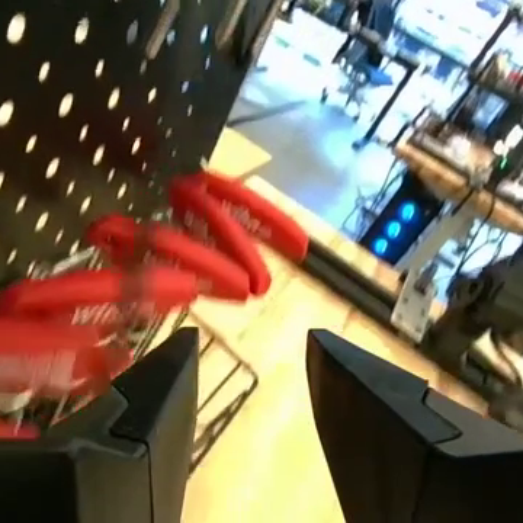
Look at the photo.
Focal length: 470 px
Would a robot that picked up the red-handled hex key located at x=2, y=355 and carried it to the red handle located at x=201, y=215 need to move it farther from the camera or closer to the camera? Farther
Horizontal direction for moving the red handle to the red-handled hex key? (left/right) Left
To place the red handle at the red-handled hex key, would a person move it down or up in the picture? Down
